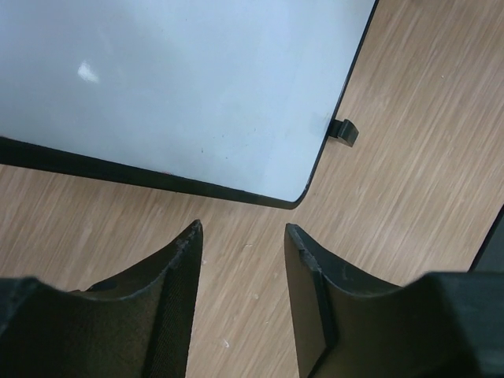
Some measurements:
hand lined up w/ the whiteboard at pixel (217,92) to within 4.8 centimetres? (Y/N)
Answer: N
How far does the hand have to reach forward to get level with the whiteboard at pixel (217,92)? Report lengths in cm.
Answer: 2.3 centimetres
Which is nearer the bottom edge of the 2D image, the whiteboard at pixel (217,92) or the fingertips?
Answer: the fingertips
